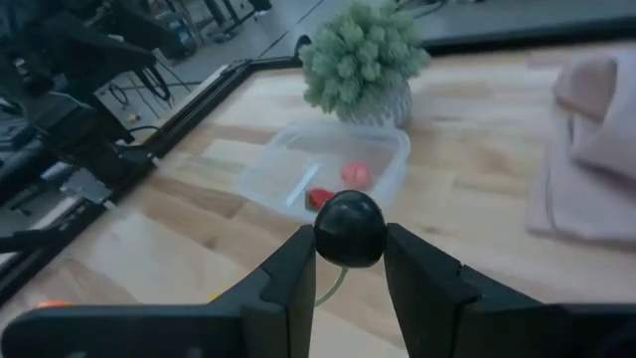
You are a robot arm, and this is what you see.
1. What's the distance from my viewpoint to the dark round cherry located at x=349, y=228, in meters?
The camera is 0.101m from the dark round cherry located at x=349, y=228.
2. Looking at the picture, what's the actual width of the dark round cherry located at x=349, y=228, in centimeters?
It measures about 2.3cm.
